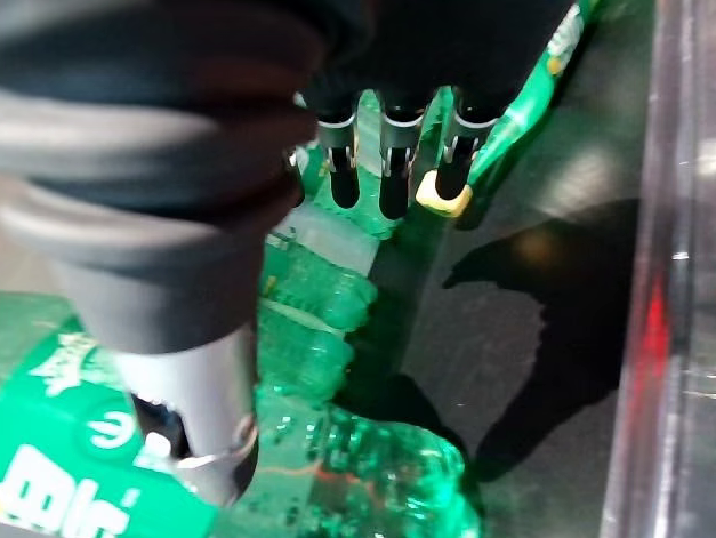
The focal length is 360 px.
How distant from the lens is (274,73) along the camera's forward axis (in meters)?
0.050

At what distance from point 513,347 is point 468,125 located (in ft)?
0.334

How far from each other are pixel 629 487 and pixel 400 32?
5.73 inches

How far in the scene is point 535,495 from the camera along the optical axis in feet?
0.437

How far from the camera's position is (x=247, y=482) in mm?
89

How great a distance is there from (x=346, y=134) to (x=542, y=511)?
16.0cm

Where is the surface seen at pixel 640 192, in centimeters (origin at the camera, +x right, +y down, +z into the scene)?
(11.9, -3.2, 16.0)

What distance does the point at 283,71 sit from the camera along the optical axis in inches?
2.01

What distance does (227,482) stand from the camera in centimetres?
8.3

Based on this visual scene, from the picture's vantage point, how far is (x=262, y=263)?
2.53 inches

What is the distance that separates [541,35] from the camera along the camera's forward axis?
0.080 m

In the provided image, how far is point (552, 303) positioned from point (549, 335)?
0.016 metres

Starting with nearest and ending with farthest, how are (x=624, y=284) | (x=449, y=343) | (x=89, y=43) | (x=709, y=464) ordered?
(x=89, y=43), (x=709, y=464), (x=624, y=284), (x=449, y=343)

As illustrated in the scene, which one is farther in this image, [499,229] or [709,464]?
[499,229]

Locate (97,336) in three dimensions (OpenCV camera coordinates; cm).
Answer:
(-4.4, 1.1, 5.9)

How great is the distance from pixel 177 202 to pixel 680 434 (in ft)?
0.498

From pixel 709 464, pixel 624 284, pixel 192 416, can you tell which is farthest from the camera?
pixel 624 284

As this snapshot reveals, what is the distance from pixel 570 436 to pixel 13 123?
171 millimetres

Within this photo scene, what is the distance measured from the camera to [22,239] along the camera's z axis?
47 millimetres

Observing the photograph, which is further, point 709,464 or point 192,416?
point 709,464

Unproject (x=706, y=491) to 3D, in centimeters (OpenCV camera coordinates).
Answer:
(9.9, 6.3, 10.1)

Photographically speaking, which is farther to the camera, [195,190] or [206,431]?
[206,431]

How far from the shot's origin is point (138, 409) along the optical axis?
0.069 meters
